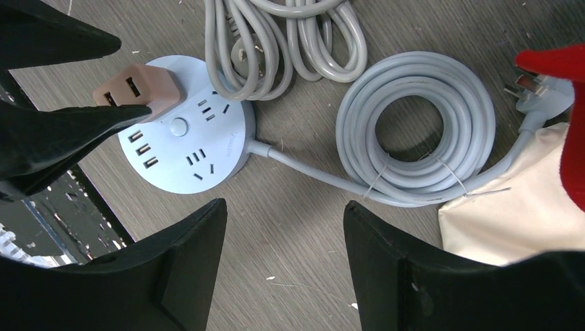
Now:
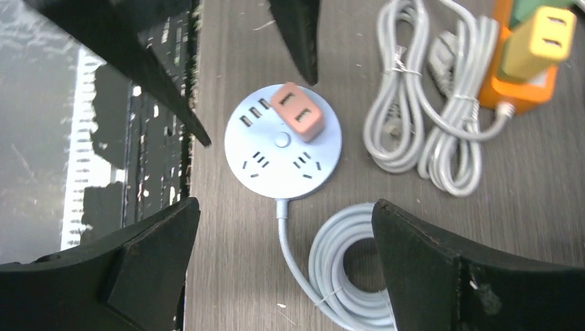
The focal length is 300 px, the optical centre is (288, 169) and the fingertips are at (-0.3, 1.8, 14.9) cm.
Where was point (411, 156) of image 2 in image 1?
[279, 70]
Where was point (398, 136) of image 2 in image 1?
[246, 60]
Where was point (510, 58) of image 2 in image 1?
out of view
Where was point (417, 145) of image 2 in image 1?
[273, 56]
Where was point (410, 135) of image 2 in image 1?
[256, 52]
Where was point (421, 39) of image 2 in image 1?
out of view
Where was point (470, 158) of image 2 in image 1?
[347, 27]
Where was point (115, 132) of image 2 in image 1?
[31, 227]
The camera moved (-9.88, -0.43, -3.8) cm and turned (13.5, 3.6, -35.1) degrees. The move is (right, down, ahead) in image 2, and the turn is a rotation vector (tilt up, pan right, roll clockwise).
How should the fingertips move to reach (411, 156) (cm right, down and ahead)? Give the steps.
In image 1: (279, 70)
Lens distortion: small
Corrected for the turn = (279, 70) rotated by (-13.5, -3.6, 35.1) degrees = (297, 147)
Shift in x = 297 - 411 = -114 px
Pixels from centre = 297 - 288 = 9 px
Depth = (focal length × move right - pixels from centre × move ahead) / shift = (300 × (-9.88) - 9 × (-3.8)) / (-114) = (-2964 - (-34.2)) / (-114) = -2929.8 / (-114) = 25.7 cm
Right of the camera = (x - centre x) × depth / focal length = (411 - 288) × 25.7 / 300 = 10.5 cm
Down from the camera = (y - centre y) × depth / focal length = (156 - 169) × 25.7 / 300 = -1.1 cm
Offset = (right, down, depth) - fingertips = (10.5, -1.1, 25.7) - (-0.3, 1.8, 14.9) = (10.8, -2.9, 10.8) cm
Is that point where the fingertips would close? no
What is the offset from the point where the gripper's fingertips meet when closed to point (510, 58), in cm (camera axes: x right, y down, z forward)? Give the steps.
In image 1: out of view, so can't triangulate
Depth ≈ 24.3 cm
Right of the camera ≈ 18.3 cm
Down from the camera ≈ -9.1 cm
Offset = (right, down, depth) - fingertips = (18.3, -9.1, 24.3) - (-0.3, 1.8, 14.9) = (18.6, -10.9, 9.4) cm
Is that point where the fingertips would close? no
